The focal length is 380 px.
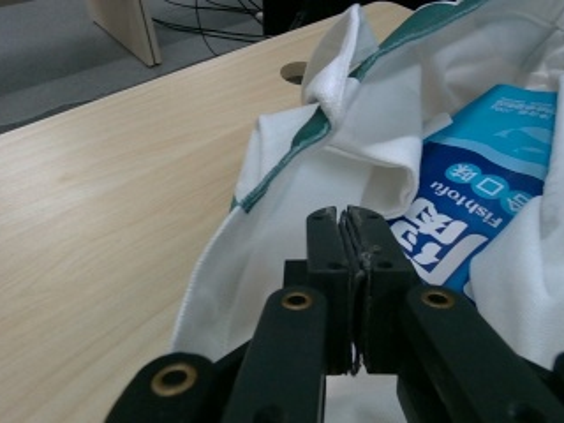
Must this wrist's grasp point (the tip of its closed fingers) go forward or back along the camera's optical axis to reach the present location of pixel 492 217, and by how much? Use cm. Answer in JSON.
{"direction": "forward", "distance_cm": 6.0}

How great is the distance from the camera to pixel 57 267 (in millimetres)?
254

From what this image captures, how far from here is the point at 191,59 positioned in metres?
1.78

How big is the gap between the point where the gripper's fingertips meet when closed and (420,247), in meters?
0.08

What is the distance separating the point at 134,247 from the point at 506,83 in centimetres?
27.7

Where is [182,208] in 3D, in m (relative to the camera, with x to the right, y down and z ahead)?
(-0.072, -0.002, 0.288)

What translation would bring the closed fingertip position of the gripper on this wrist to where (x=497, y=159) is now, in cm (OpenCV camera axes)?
(9.5, -3.5, 8.0)

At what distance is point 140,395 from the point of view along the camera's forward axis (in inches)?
2.15

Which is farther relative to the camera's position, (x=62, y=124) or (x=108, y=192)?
(x=62, y=124)

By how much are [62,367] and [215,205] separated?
13.6cm

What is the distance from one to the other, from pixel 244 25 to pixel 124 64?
25.67 inches

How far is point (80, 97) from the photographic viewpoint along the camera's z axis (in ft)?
5.11

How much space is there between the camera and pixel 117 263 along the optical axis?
256 millimetres

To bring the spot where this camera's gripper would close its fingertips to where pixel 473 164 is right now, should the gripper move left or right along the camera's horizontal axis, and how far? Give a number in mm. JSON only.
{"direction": "right", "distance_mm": 82}

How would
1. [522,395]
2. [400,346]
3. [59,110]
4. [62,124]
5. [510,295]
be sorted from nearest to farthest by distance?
[522,395], [400,346], [510,295], [62,124], [59,110]

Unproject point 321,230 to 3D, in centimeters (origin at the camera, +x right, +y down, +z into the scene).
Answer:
(1.0, 0.5, 9.6)

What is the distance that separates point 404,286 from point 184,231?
220 mm

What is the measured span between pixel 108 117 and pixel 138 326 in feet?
0.70

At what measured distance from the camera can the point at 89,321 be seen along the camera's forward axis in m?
0.23

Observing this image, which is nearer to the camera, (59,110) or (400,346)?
(400,346)

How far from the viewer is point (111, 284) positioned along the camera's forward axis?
246 millimetres

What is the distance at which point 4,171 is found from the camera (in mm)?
310

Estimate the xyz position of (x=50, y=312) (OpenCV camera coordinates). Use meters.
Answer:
(-0.135, 0.059, 0.233)

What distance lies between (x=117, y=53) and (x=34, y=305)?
1.84 metres

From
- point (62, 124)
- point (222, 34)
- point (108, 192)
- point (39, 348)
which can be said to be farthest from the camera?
point (222, 34)

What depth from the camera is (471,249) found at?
16.6 centimetres
